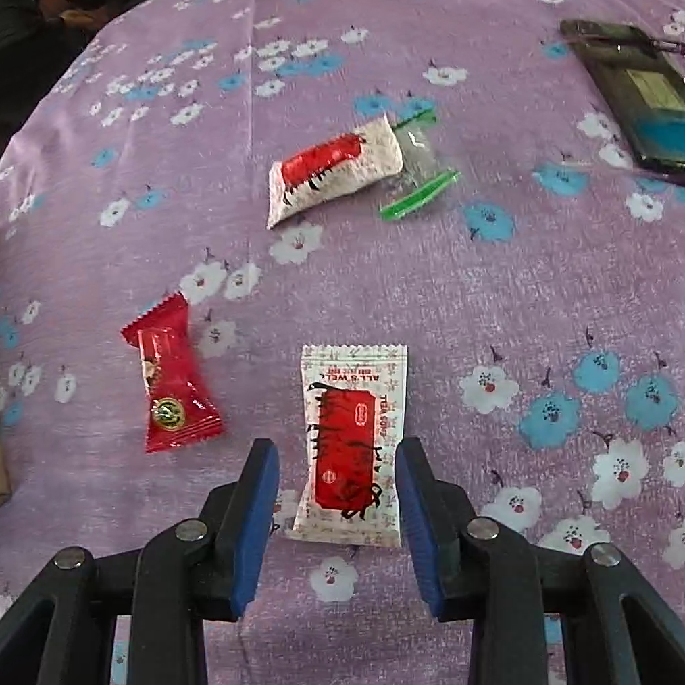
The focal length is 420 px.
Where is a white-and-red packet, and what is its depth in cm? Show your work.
Location: (350, 445)
Endpoints: (344, 544), (351, 345)
Size in the image = sqrt((351 - 344)**2 + (544 - 345)**2) = 199 px
Actual size ~ 6.8 cm
Distance = focal length * actual size / size in the image = 420 * 6.8 / 199 = 14.4 cm
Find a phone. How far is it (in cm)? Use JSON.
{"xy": [657, 100], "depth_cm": 15.5}
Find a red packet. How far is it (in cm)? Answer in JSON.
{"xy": [170, 377], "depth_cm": 15.8}
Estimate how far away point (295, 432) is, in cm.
15.3
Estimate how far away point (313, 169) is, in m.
0.175
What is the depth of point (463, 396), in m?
0.141
